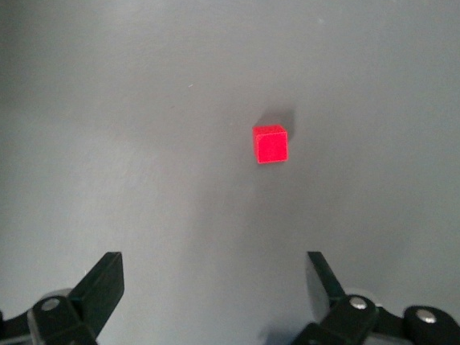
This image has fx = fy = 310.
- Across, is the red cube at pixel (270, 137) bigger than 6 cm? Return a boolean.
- False
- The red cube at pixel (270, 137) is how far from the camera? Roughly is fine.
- Roughly 35 cm
